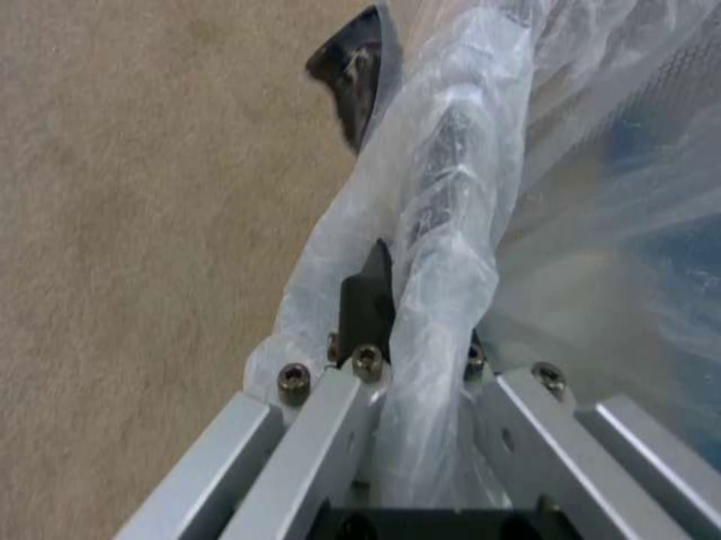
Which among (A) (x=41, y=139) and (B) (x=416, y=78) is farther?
(A) (x=41, y=139)

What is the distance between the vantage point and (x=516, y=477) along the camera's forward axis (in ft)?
0.278

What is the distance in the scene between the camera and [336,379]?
8.9cm

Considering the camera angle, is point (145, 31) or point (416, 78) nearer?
point (416, 78)

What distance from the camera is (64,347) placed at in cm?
36.0

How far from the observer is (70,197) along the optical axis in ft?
1.277

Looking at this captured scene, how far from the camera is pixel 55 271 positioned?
37.2cm

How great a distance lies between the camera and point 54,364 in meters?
0.356

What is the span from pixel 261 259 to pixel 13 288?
0.799 feet

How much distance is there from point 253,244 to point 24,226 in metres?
0.232

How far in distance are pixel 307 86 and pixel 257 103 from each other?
7.1 cm

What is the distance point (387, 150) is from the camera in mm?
140

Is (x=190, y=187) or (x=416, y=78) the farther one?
(x=190, y=187)

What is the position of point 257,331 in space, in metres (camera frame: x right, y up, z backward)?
(-0.112, -0.050, -0.405)

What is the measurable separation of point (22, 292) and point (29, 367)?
59mm

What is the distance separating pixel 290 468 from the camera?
0.224 feet

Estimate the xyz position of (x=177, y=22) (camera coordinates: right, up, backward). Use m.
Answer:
(-0.234, 0.242, -0.465)
